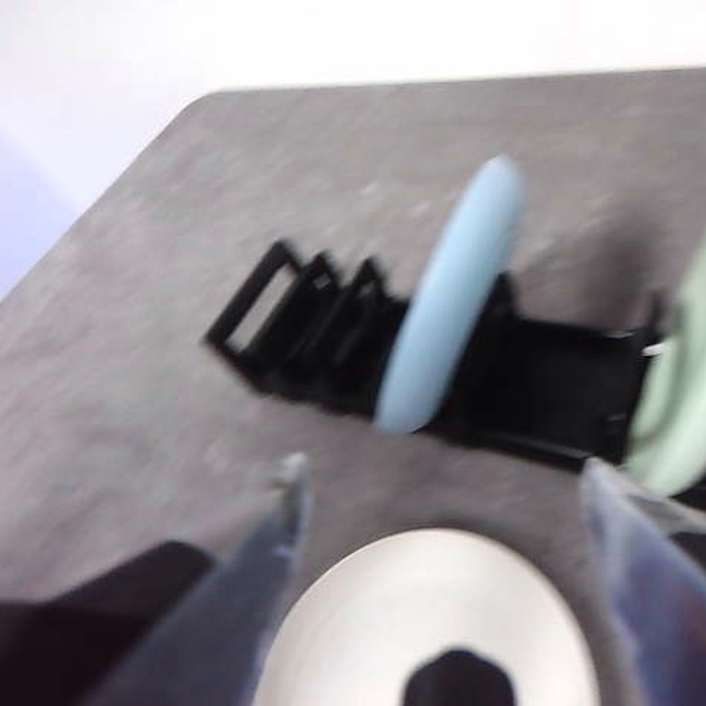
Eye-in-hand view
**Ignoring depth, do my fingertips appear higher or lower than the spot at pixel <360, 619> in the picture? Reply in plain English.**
The fingertips are higher in the picture.

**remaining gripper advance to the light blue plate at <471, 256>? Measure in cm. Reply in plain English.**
Measured along the approach axis, the fingertips are short of the light blue plate at <471, 256> by 22.5 cm.

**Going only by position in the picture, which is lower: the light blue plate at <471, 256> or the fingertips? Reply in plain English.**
The fingertips are lower in the picture.

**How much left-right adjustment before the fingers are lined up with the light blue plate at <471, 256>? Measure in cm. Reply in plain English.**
The left/right gap between the gripper fingers and the light blue plate at <471, 256> measures 1.3 cm right.

